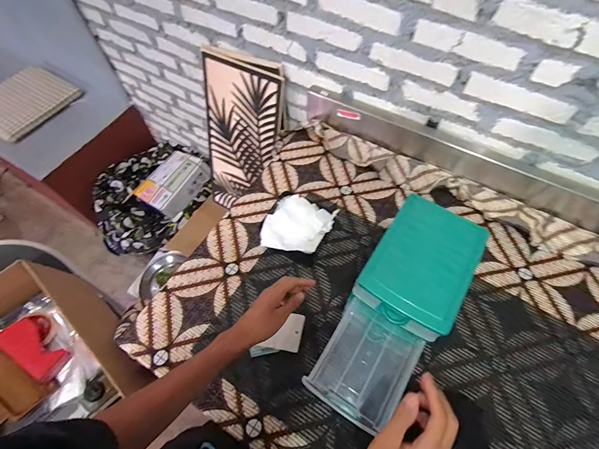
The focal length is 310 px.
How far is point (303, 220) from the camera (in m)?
0.62
